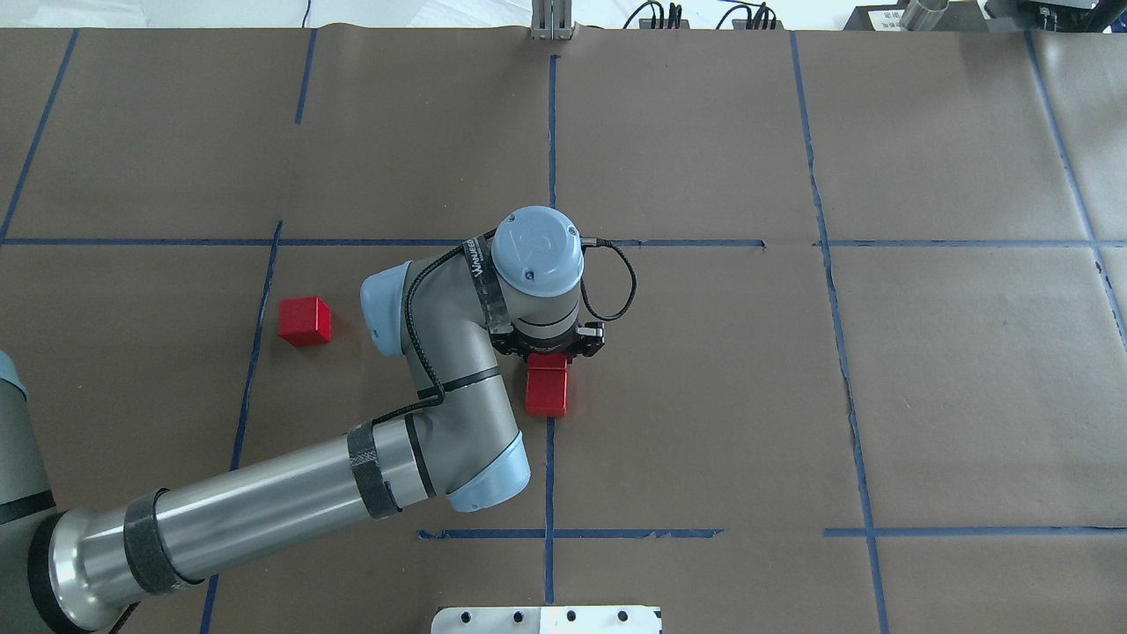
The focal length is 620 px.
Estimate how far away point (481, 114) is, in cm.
97.5
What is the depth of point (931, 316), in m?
0.861
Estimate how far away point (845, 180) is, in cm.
93.8
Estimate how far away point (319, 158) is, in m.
0.943
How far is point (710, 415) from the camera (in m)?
0.811
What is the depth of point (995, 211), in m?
0.925
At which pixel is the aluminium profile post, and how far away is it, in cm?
(551, 19), 99.3 cm
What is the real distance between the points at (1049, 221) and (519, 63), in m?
0.848
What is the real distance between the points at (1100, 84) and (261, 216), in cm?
134.3
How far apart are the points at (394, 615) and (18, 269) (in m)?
0.720
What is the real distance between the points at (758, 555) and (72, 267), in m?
1.015
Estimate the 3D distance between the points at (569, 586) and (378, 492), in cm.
33.7
